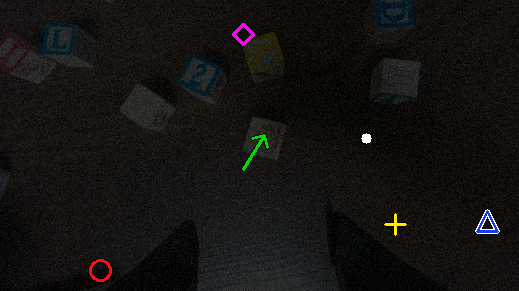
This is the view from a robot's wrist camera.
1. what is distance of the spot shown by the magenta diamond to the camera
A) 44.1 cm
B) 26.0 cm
B) 26.0 cm
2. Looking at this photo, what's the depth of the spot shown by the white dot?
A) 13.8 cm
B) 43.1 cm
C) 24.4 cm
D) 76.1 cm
C) 24.4 cm
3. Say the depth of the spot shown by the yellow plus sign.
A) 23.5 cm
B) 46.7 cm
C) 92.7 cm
A) 23.5 cm
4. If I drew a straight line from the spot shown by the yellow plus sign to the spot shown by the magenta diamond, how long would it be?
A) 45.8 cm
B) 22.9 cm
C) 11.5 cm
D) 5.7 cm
B) 22.9 cm
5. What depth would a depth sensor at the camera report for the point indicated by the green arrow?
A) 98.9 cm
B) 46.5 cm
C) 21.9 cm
C) 21.9 cm
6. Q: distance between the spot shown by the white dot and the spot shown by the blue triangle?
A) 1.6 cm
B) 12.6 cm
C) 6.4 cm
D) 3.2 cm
B) 12.6 cm
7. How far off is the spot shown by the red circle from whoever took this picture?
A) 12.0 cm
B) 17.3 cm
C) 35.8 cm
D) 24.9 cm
D) 24.9 cm
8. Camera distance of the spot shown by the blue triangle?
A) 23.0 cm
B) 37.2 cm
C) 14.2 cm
A) 23.0 cm
